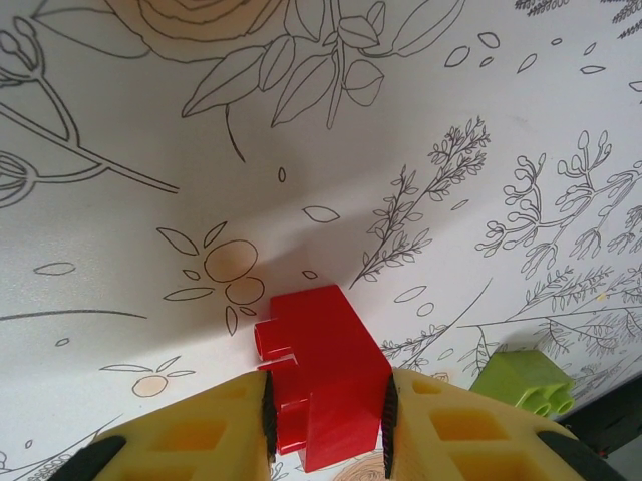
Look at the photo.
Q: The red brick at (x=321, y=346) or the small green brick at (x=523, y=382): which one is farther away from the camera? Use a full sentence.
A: Between the red brick at (x=321, y=346) and the small green brick at (x=523, y=382), the more distant from the lens is the small green brick.
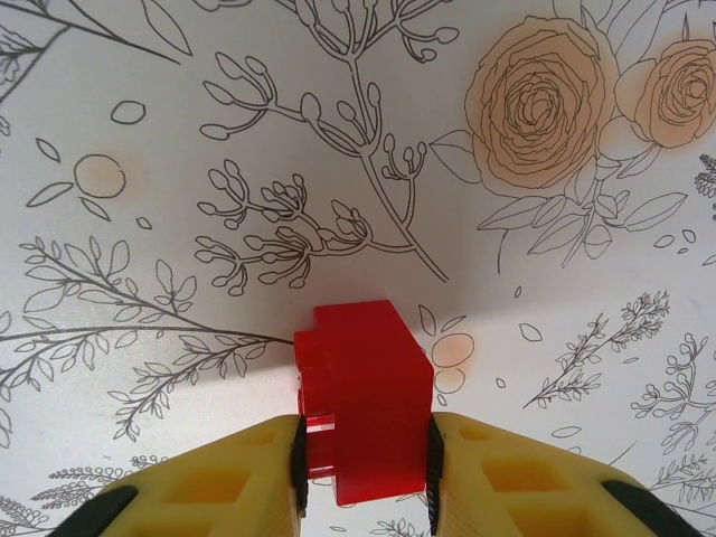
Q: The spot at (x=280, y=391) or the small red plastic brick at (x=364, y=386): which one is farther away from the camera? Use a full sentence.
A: Between the spot at (x=280, y=391) and the small red plastic brick at (x=364, y=386), the more distant from the lens is the spot at (x=280, y=391).
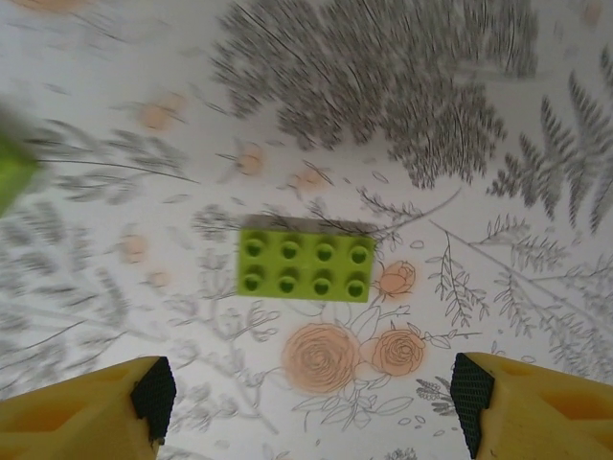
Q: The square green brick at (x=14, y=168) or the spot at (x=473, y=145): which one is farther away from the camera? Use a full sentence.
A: Between the square green brick at (x=14, y=168) and the spot at (x=473, y=145), the more distant from the lens is the spot at (x=473, y=145).
